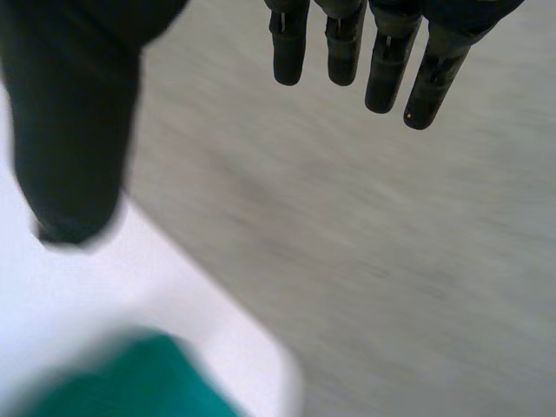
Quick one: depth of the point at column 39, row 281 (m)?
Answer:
0.329
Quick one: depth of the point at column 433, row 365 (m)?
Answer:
0.560
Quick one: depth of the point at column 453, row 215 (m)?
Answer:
0.507
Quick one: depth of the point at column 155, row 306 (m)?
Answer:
0.423
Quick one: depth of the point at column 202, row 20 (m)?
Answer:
0.498
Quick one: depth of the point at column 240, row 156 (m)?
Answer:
0.532
